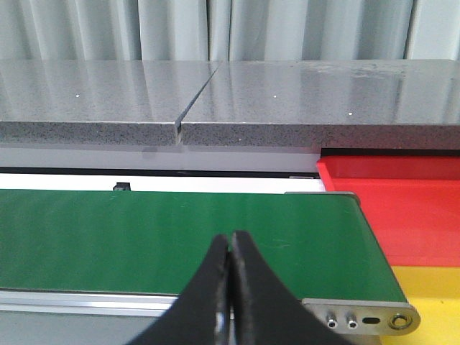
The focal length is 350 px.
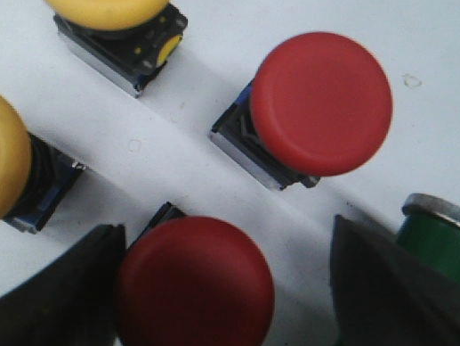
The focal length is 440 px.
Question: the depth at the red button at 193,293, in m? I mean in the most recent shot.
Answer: 0.103

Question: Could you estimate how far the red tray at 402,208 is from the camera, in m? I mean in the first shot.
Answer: 0.488

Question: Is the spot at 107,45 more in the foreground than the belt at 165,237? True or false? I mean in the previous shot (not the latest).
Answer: false

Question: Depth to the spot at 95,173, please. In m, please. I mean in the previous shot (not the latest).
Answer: 0.604

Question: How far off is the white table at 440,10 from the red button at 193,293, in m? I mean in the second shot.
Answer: 0.182

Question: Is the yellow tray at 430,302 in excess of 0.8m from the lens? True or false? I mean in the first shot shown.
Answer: false

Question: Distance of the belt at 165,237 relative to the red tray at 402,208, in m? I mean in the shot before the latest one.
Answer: 0.339

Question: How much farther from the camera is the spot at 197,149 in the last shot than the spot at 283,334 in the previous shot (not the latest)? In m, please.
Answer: 0.120

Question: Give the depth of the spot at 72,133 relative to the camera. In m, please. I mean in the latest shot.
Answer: 0.174

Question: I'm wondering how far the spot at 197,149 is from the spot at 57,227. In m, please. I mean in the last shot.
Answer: 0.062

